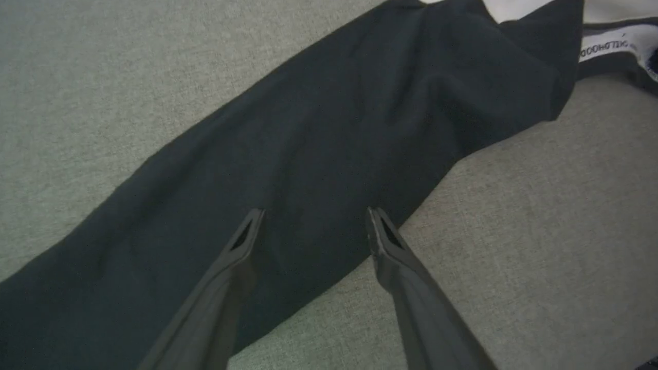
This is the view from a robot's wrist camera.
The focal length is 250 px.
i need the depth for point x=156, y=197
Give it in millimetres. 137 millimetres.
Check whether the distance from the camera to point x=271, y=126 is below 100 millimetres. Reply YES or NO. NO.
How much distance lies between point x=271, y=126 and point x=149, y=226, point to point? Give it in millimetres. 88 millimetres.
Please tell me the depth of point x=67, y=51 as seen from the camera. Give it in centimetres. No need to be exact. 17 centimetres.
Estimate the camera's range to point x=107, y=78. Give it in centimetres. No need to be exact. 16 centimetres.
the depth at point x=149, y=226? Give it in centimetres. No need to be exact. 14 centimetres.
